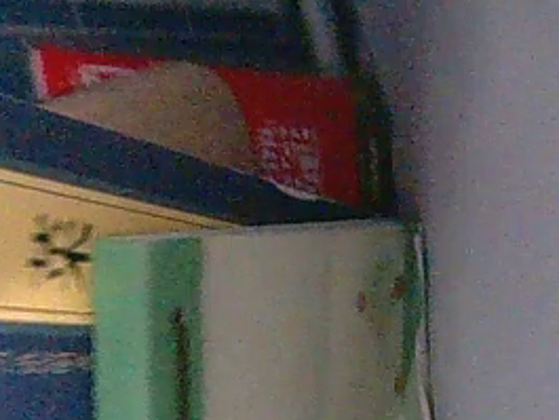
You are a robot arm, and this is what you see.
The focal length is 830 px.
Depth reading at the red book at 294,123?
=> 0.281 meters
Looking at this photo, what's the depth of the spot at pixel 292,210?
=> 0.252 meters
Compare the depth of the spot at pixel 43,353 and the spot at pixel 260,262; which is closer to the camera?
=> the spot at pixel 43,353
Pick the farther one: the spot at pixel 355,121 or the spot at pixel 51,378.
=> the spot at pixel 355,121
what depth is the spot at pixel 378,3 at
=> 0.321 meters
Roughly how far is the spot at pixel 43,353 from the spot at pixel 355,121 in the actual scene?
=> 0.168 meters
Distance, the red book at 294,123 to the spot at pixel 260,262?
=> 0.078 meters
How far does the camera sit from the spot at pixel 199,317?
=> 0.196 meters
